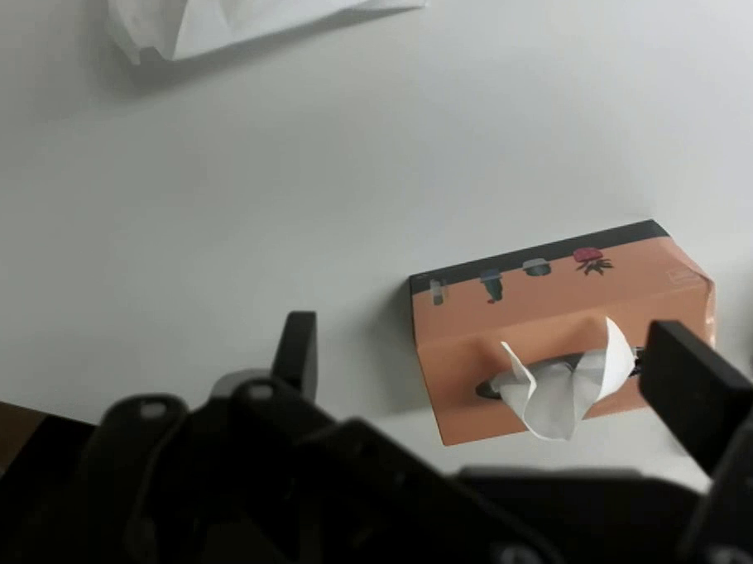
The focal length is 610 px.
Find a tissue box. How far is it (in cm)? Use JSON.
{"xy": [527, 320], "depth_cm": 48.8}
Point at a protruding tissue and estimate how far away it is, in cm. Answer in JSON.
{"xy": [554, 404], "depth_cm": 44.4}
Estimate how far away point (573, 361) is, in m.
0.496
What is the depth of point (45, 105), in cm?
54.0
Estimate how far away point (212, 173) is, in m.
0.566
